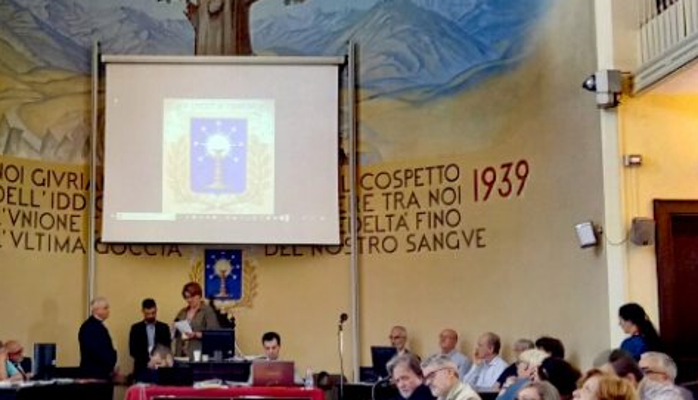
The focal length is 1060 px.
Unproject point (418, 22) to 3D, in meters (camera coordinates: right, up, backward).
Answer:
(0.72, 1.88, -11.44)

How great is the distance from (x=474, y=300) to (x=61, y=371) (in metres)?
4.14

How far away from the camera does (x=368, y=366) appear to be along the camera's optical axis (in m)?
11.1

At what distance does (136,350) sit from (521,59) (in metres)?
4.69

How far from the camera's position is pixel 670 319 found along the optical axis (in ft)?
28.0

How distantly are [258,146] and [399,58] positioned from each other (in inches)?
72.5

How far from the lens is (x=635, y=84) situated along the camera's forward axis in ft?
28.5

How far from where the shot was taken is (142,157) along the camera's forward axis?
10.8 metres

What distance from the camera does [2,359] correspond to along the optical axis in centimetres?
859

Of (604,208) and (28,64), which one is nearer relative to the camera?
(604,208)

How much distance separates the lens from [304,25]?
38.4ft

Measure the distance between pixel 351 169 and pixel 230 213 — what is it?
141cm

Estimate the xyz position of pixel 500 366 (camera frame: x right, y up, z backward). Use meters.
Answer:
(1.32, -1.47, -9.67)

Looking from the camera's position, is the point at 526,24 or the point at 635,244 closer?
the point at 635,244

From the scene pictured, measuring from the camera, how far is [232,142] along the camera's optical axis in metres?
10.9

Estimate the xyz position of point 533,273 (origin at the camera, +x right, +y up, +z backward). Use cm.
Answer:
(165, -67, -999)

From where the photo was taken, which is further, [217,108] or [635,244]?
[217,108]

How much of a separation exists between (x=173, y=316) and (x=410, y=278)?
8.36 ft

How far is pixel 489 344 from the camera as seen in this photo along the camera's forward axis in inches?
382

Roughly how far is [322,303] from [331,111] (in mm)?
2053

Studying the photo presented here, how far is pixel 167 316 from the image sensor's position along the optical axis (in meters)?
11.2
